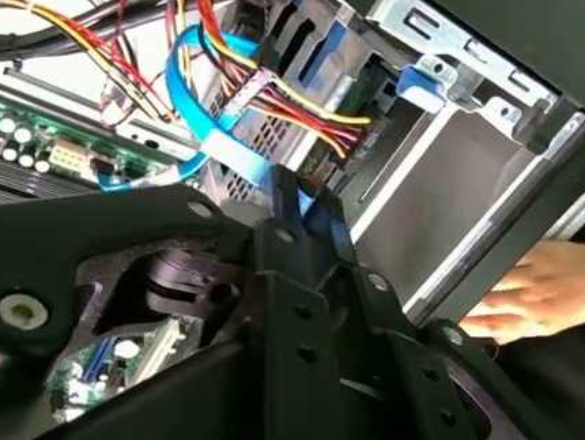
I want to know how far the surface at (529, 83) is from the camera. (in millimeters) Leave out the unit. 188
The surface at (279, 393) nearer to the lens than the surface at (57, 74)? Yes
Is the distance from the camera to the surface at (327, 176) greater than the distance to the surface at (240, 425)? Yes
